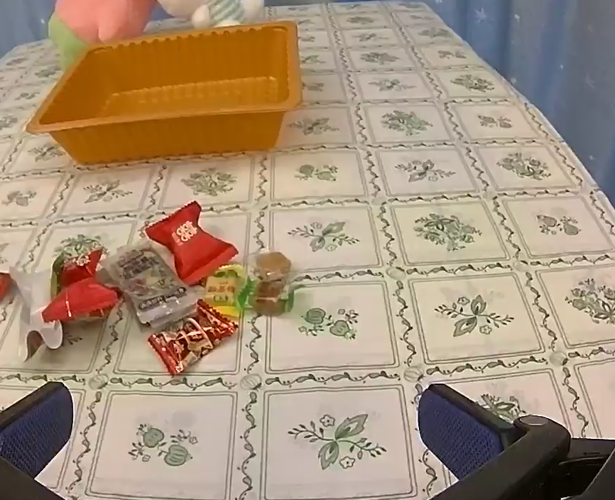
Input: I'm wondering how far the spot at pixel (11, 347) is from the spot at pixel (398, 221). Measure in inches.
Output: The segment joining the spot at pixel (398, 221) and the spot at pixel (11, 347) has a length of 12.4 in.
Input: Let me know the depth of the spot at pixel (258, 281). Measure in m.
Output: The camera sees the spot at pixel (258, 281) at a depth of 0.364 m.
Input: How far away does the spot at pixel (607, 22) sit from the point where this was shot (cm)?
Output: Along the camera's viewing axis, the spot at pixel (607, 22) is 80.6 cm out.
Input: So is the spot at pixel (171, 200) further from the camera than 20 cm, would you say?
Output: Yes
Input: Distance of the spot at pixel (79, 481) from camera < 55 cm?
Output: Yes
